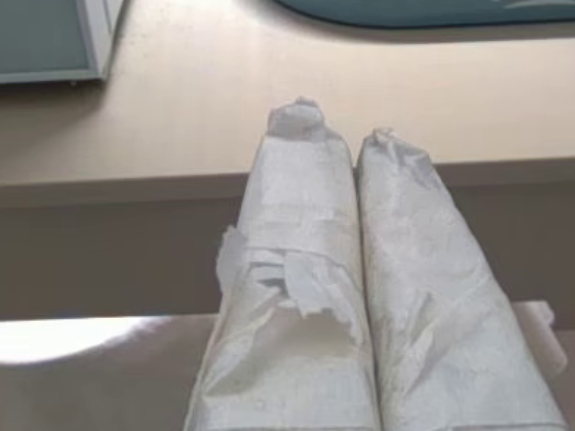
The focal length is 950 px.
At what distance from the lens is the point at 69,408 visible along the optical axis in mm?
731

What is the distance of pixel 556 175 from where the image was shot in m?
0.458

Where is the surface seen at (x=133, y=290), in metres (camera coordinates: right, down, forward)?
(-0.082, 0.040, 0.506)

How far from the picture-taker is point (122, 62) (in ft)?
1.773

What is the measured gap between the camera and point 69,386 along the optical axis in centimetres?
72.3

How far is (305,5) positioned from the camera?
57.0cm

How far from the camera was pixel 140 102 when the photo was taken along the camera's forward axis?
1.674 ft

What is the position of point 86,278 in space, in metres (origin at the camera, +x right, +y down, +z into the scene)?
(-0.106, 0.033, 0.502)

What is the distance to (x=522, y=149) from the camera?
1.505 ft

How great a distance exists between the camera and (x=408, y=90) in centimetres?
50.4

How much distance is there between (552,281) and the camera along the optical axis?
1.652 ft

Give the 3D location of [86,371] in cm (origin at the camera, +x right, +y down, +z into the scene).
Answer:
(-15.2, 11.8, 72.0)
